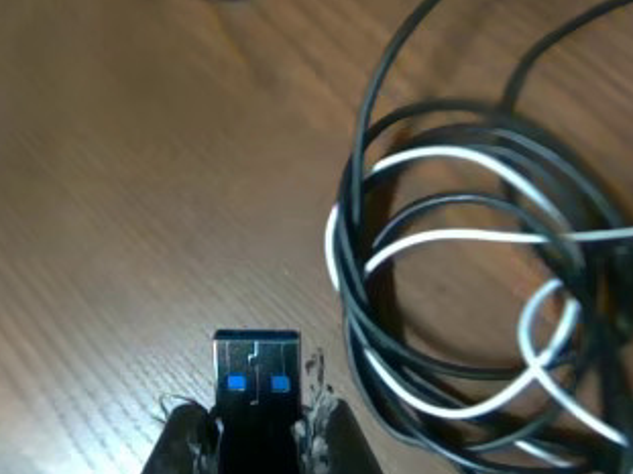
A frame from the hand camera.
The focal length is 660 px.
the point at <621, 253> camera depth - 25.5 cm
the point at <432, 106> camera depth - 28.1 cm
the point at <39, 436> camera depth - 28.6 cm
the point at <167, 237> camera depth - 29.2 cm
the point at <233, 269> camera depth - 28.4 cm
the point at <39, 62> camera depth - 32.1 cm
